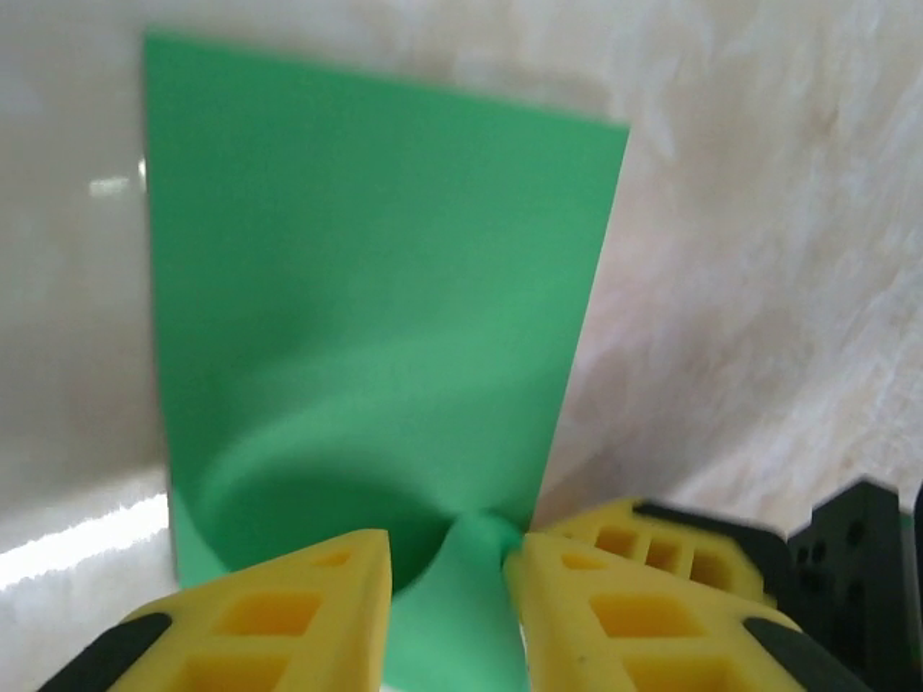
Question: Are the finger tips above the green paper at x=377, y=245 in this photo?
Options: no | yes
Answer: no

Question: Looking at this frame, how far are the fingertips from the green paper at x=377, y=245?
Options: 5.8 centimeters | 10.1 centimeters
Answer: 5.8 centimeters

